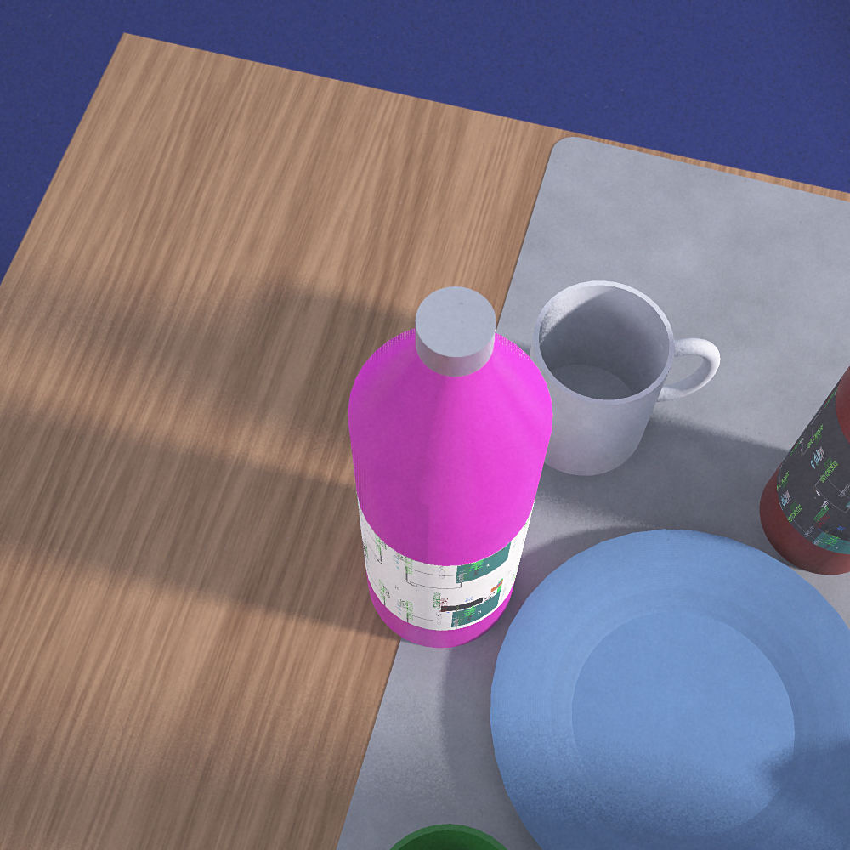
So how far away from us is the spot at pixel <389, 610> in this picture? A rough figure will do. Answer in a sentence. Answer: The scene depth at the spot at pixel <389, 610> is 681 millimetres.
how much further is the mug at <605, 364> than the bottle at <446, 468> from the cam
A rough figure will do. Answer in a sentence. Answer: The distance from the camera to the mug at <605, 364> exceeds that to the bottle at <446, 468> by 290 millimetres.
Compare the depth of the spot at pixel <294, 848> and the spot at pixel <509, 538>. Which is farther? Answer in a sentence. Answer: In this photo, of the spot at pixel <294, 848> and the spot at pixel <509, 538>, the more distant one is the spot at pixel <294, 848>.
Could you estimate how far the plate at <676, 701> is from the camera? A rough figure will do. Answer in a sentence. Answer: As far as I can tell, the plate at <676, 701> is 696 millimetres from the camera.
